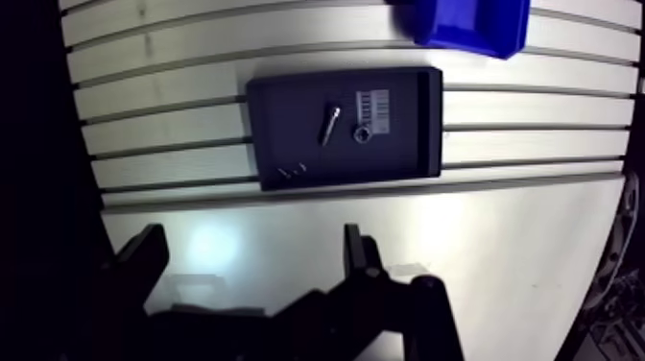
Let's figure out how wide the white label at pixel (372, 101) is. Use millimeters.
36
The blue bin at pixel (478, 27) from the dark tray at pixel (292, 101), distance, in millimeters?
233
